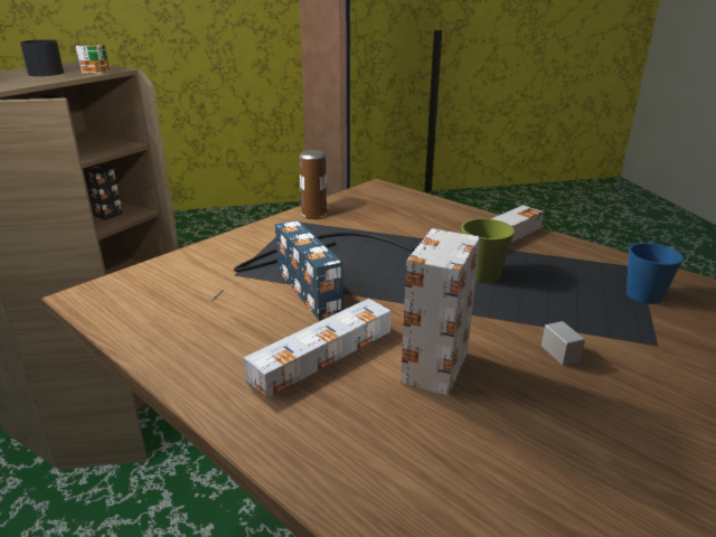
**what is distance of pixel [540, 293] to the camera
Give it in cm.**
92.8 centimetres

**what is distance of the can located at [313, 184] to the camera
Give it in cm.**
115.7 centimetres

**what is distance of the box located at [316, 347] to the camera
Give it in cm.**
73.2 centimetres

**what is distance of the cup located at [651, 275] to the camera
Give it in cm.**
87.2 centimetres

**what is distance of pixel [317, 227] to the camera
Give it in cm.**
115.9 centimetres

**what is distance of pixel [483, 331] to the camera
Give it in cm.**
83.1 centimetres

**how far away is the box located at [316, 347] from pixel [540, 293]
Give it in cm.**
40.2 centimetres

